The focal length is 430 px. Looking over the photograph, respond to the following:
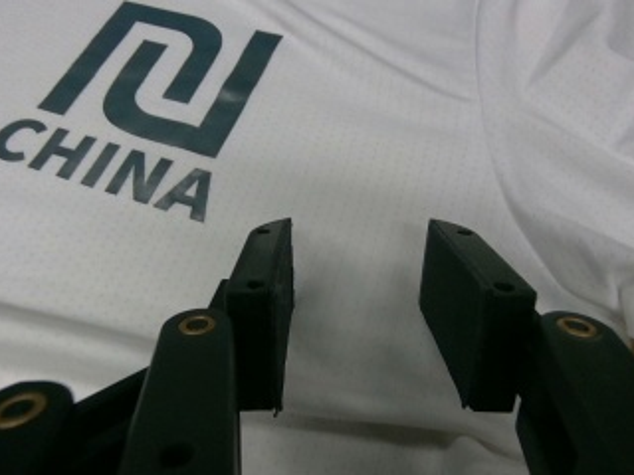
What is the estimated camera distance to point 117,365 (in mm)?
104

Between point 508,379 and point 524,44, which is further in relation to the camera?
point 524,44

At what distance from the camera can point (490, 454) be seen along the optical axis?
85 mm

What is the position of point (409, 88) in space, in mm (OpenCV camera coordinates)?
(31, -50, 144)

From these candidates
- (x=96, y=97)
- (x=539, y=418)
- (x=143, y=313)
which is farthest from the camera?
(x=96, y=97)

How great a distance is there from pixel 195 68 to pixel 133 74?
2.1cm

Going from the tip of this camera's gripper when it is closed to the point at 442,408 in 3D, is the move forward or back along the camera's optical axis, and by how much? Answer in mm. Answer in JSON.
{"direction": "back", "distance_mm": 26}

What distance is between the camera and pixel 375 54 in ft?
0.494

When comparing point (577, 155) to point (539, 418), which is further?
point (577, 155)

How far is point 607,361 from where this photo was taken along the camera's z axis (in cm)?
6.1

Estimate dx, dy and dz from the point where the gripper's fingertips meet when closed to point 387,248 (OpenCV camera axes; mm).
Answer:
(11, -3, 8)

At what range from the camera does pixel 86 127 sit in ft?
0.454

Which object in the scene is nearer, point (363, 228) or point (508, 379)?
point (508, 379)

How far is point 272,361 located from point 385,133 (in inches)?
3.46

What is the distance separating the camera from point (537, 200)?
12.5 centimetres

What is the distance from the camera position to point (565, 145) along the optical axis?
0.133m

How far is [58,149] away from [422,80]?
0.121 meters

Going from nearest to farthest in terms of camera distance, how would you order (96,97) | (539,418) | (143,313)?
1. (539,418)
2. (143,313)
3. (96,97)

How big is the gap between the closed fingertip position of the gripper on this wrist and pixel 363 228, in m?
0.014

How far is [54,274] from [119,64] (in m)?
0.079

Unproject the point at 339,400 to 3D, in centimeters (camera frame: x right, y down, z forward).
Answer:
(0.5, 3.7, 9.7)

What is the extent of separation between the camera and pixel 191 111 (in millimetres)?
141

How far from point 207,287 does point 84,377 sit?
36mm

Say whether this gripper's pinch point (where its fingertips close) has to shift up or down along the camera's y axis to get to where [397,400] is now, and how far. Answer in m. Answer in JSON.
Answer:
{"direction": "down", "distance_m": 0.027}

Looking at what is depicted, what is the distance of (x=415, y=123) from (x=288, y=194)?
4.8cm

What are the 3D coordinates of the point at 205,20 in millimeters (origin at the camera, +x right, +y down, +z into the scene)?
(-42, -81, 160)

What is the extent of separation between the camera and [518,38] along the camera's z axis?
154 millimetres
